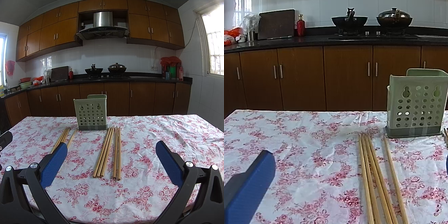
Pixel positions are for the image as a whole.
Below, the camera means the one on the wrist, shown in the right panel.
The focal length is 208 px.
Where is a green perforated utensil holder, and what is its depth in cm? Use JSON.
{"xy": [417, 104], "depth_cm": 41.1}
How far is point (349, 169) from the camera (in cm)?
33.3
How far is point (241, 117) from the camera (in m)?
0.52
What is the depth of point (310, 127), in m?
0.47
